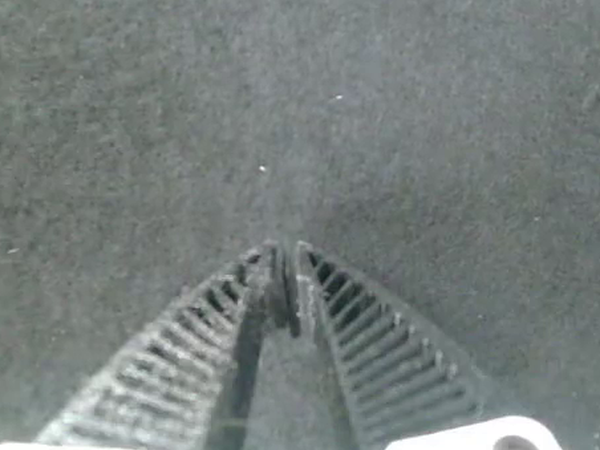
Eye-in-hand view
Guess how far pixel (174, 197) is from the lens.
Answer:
147 millimetres.
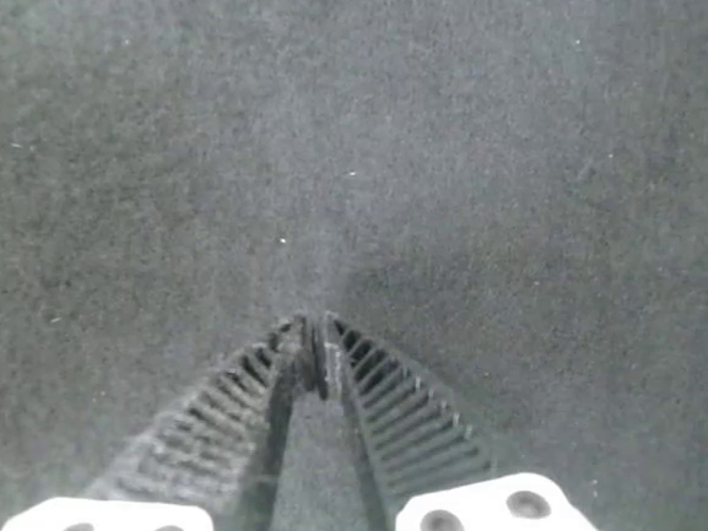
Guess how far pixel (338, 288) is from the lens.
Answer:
146 millimetres.
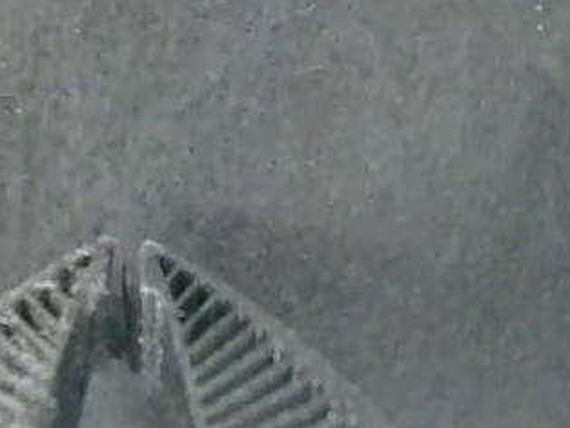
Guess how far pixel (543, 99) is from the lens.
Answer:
155 millimetres.
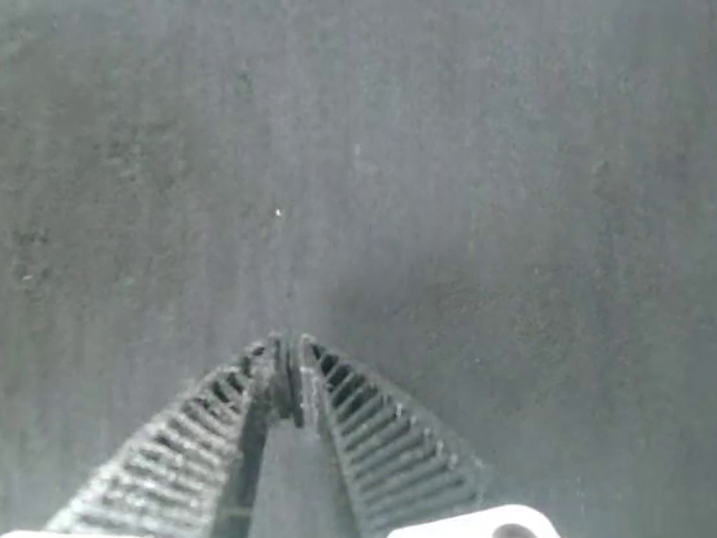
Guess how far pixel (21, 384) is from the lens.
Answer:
145 millimetres.
